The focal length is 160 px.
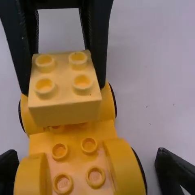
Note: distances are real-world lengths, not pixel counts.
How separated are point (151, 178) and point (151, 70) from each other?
0.315 ft

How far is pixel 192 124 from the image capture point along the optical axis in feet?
0.40

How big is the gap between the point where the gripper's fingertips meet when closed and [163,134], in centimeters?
5.9

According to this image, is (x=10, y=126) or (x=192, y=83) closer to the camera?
(x=10, y=126)

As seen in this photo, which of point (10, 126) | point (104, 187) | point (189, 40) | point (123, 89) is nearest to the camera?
point (104, 187)

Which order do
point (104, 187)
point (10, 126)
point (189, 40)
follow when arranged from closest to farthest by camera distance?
point (104, 187) → point (10, 126) → point (189, 40)

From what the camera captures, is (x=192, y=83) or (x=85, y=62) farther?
(x=192, y=83)

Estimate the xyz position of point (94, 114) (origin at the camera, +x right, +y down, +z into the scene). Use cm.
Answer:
(-0.2, 0.8, 7.8)

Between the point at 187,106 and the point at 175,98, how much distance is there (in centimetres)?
1.1

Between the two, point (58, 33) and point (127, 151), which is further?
point (58, 33)

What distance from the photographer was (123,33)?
19.3 cm

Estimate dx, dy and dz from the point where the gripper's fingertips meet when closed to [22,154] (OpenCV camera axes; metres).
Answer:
(-0.045, 0.003, 0.011)

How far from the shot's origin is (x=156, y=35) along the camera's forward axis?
0.19 metres

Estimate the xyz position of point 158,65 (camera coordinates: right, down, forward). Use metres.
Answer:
(0.059, -0.031, 0.160)

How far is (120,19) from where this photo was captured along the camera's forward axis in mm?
213

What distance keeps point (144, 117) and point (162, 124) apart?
1.4 centimetres

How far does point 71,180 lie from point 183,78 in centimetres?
12.9

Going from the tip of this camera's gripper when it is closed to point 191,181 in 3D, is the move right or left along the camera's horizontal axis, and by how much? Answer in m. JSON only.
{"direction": "right", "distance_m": 0.044}

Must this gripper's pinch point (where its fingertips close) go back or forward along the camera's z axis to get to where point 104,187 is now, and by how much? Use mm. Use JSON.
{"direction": "back", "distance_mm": 21}

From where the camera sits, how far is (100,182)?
0.07 metres

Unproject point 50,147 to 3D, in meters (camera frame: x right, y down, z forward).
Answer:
(-0.026, 0.028, 0.086)

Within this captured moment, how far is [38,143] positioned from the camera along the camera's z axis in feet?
0.29

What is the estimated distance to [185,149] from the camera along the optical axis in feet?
0.36

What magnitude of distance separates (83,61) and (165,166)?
0.07 meters

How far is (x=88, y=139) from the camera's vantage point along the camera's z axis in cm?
8.7

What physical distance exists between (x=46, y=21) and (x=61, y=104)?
189mm

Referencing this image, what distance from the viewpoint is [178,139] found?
0.373 ft
